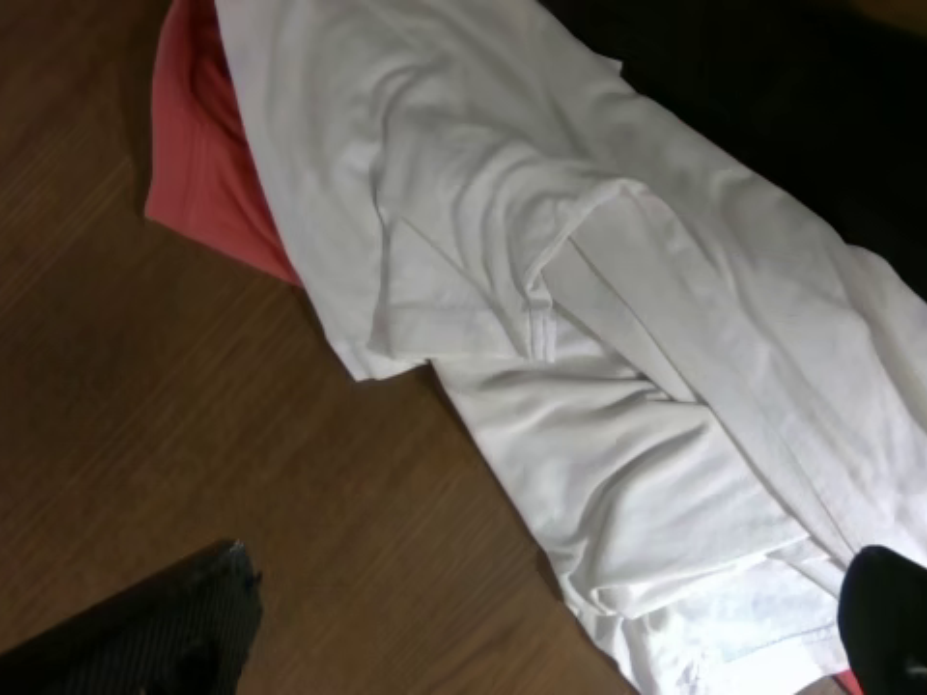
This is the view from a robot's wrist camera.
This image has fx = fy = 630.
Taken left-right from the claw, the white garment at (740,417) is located 8.4 centimetres right.
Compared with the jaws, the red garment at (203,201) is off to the left.
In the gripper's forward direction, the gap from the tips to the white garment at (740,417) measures 16.9 centimetres.
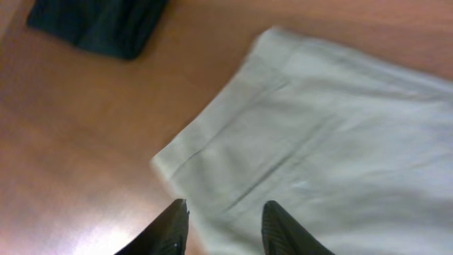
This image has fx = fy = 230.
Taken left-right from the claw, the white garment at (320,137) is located 9.6 centimetres right.
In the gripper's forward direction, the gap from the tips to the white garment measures 13.5 centimetres.
